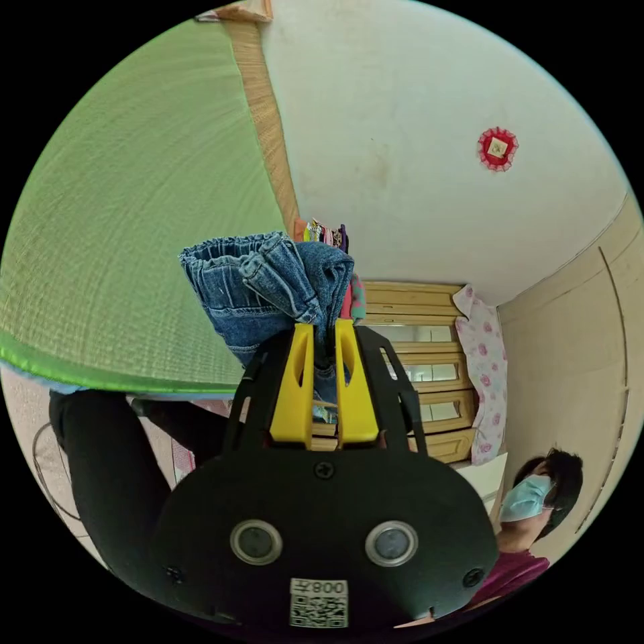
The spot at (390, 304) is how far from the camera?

2.88 m.

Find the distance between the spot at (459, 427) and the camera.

2.41 m.

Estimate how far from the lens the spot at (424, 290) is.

2.90 m.

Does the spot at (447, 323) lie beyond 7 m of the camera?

No.

